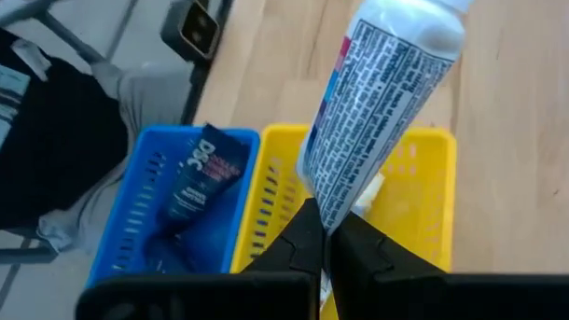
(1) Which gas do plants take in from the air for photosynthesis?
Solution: Carbon dioxide
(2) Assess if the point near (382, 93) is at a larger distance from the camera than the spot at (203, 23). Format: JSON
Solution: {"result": false}
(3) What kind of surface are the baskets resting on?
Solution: A light wooden surface
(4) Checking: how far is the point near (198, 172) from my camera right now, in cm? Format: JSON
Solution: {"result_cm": 21.7}
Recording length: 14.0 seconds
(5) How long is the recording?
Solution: 14.0 seconds
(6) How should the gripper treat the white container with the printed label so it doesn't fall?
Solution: Keep a firm, steady grip
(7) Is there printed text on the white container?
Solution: Yes, lots of small text
